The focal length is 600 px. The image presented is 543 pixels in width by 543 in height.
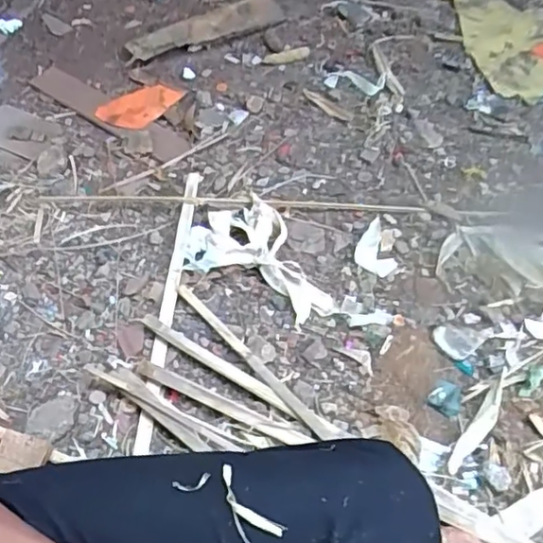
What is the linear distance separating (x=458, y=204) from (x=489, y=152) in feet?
0.618

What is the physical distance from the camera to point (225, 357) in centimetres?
101.5

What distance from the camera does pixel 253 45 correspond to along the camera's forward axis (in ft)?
5.270

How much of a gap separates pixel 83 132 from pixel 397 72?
764 millimetres

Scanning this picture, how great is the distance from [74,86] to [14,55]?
222 millimetres

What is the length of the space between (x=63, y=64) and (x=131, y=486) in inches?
55.61

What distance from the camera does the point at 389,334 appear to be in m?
1.060

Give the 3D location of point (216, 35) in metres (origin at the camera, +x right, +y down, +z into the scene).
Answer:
(-0.152, -0.599, 1.592)

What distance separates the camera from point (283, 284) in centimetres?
111.2

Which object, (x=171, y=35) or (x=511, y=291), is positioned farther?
(x=171, y=35)

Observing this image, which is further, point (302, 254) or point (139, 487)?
point (302, 254)

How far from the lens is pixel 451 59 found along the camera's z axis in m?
1.612

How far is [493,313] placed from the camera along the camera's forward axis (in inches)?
43.39

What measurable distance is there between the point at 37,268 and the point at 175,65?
2.219 feet

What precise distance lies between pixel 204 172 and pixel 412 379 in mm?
626

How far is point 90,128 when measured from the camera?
4.535 ft

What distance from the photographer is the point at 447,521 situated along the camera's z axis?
0.849 meters

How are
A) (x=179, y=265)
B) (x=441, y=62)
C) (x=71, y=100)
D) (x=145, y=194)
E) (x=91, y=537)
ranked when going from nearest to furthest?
(x=91, y=537), (x=179, y=265), (x=145, y=194), (x=71, y=100), (x=441, y=62)

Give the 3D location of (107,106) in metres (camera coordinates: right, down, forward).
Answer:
(-0.393, -0.386, 1.416)

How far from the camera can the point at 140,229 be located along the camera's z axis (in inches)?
47.32

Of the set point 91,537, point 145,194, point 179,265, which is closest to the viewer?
point 91,537

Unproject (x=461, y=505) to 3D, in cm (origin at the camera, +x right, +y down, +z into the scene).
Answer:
(26.2, 33.3, 87.4)

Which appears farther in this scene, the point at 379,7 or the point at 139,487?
the point at 379,7
